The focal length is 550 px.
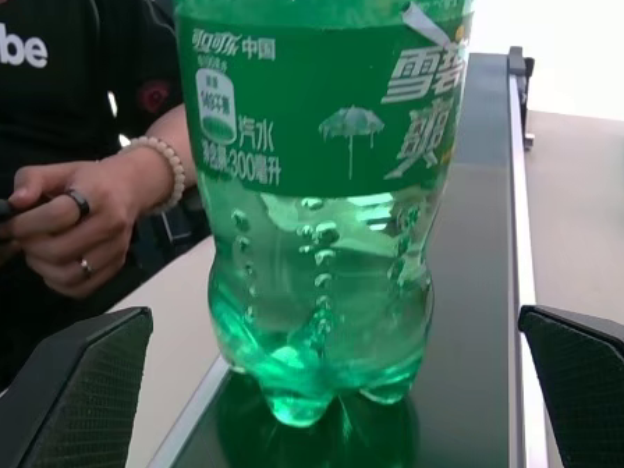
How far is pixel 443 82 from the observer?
10.6 cm

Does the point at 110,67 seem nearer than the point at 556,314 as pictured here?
No

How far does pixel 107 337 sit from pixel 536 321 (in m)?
0.07

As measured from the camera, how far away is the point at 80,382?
6.8 cm

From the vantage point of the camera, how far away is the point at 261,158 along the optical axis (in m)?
0.12

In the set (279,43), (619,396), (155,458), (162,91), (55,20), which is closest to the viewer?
(619,396)

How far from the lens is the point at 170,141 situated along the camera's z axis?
0.58 meters

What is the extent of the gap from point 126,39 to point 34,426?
0.70m

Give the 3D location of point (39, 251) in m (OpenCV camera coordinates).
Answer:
(-0.196, 0.012, 0.386)

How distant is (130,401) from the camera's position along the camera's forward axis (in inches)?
3.51

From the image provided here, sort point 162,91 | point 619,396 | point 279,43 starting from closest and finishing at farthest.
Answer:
point 619,396 → point 279,43 → point 162,91

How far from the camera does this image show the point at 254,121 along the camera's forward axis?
0.11m

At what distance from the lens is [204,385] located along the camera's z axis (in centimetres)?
15.7

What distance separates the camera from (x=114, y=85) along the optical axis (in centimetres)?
69.2

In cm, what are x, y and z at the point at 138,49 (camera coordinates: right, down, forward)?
(-21.5, -22.9, 68.8)

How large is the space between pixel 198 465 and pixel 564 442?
8.5 cm

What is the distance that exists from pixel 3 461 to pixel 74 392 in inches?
0.50

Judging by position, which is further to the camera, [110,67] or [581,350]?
[110,67]

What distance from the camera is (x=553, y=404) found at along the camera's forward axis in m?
0.09

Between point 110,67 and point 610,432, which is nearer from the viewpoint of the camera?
point 610,432

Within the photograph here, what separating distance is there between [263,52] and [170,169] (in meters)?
0.46

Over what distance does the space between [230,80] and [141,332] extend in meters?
0.05

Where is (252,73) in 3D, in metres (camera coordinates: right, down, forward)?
(-0.011, -0.030, 0.105)
